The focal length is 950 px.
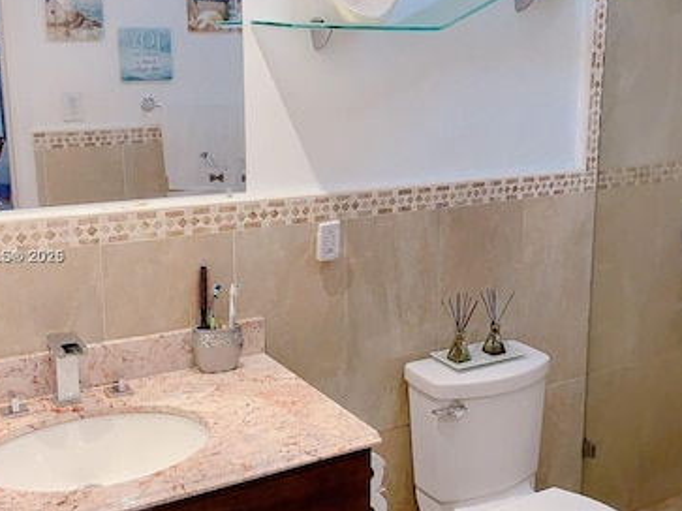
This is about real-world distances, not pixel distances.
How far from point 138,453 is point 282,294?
51 cm

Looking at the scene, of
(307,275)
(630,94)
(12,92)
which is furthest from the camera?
(630,94)

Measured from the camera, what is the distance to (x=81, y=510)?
150 centimetres

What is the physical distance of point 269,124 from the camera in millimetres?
2167

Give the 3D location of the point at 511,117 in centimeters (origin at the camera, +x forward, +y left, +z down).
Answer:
(251, -46, -37)

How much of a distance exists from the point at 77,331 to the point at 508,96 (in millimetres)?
1232

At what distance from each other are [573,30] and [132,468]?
5.27 ft

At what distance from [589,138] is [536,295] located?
0.47 meters

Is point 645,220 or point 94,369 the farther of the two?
point 645,220

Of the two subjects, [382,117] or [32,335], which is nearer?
[32,335]

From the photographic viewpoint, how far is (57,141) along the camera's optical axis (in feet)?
6.35

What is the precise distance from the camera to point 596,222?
2.72 metres

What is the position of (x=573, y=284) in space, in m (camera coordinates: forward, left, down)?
(2.72, -0.67, 0.08)

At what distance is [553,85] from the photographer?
101 inches

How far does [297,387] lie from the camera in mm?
1978

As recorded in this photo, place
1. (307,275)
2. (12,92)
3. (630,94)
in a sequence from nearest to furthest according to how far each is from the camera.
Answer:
(12,92) → (307,275) → (630,94)

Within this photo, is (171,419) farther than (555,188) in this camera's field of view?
No

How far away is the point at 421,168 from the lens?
2.39 meters

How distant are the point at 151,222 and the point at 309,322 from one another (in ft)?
1.52

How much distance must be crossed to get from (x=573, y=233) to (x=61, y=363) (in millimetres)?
1464

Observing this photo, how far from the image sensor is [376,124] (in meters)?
2.31

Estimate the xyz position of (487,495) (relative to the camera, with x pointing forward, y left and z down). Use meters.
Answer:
(2.43, -0.38, 0.62)

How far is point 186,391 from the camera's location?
6.48ft
